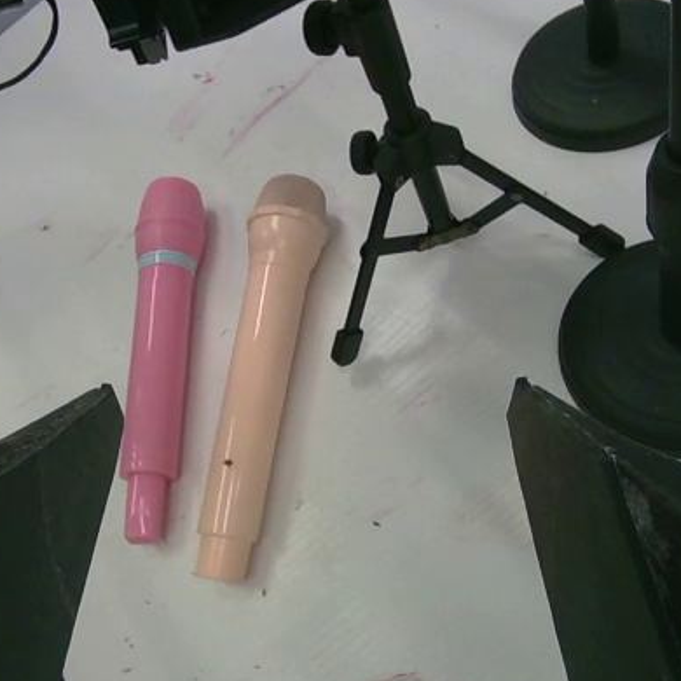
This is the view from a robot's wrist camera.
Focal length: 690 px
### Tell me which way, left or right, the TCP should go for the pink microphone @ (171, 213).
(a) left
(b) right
a

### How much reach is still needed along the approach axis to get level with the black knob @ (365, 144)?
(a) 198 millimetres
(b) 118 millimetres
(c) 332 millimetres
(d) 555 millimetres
a

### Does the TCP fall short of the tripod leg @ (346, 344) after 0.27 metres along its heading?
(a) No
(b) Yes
a

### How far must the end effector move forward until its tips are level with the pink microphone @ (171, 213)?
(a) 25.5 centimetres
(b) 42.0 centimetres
a

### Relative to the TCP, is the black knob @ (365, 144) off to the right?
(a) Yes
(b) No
a

